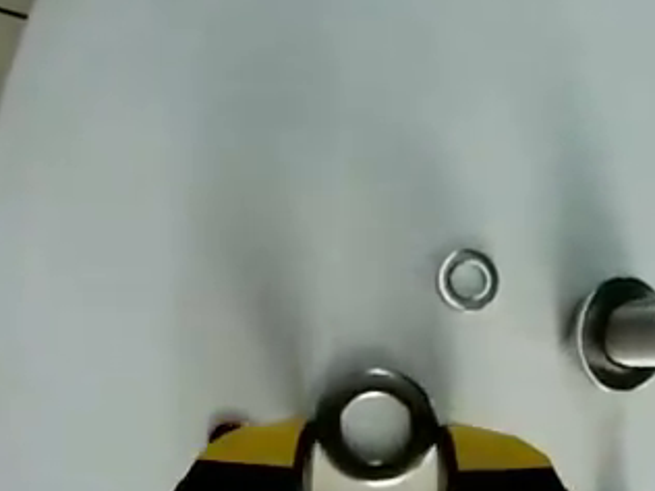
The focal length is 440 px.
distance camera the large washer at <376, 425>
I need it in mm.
Roughly 125 mm.

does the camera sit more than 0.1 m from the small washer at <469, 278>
Yes.

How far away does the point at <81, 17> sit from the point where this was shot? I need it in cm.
Roughly 17.5 cm.

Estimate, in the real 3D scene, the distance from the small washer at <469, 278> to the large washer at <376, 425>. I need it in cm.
Roughly 5.4 cm.

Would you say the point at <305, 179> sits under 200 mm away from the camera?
Yes.

